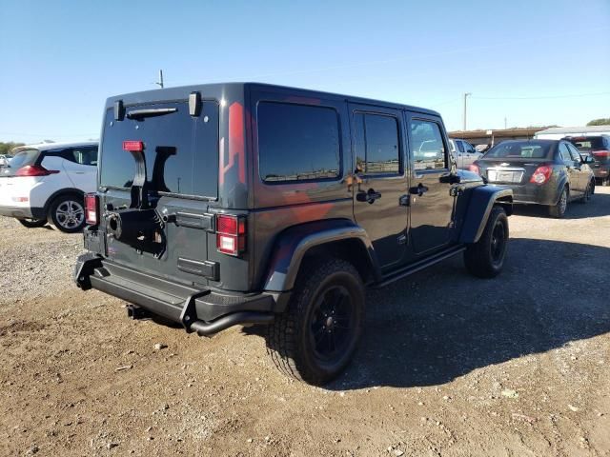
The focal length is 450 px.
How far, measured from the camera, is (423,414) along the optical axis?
287 centimetres

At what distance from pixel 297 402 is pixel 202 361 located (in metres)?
0.92

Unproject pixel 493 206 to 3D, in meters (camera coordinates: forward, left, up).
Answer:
(5.54, -2.32, 0.28)

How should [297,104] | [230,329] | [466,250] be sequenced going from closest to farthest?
1. [297,104]
2. [230,329]
3. [466,250]

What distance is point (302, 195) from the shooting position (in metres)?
3.06

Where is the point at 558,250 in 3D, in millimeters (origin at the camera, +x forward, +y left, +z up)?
(6996, -3943, -349)

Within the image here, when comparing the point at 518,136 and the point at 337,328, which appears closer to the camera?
the point at 337,328

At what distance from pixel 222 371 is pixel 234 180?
1.54 m

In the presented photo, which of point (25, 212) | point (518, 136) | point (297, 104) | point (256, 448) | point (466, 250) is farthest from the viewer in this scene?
point (518, 136)

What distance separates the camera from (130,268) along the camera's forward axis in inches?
134

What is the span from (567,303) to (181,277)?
4030 millimetres

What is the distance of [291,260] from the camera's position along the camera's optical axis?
2828 mm

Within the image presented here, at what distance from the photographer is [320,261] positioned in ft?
10.5

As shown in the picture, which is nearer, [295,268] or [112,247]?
[295,268]

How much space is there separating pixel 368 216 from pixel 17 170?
24.3 ft

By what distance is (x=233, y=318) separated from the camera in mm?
2670

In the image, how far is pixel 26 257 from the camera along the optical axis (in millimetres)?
6555

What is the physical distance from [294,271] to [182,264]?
76 centimetres

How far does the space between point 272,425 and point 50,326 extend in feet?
8.41

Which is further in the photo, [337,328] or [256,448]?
[337,328]

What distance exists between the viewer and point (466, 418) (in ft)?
9.30

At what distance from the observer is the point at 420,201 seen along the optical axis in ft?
14.3

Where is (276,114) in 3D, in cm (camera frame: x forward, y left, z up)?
(293, 18, 74)
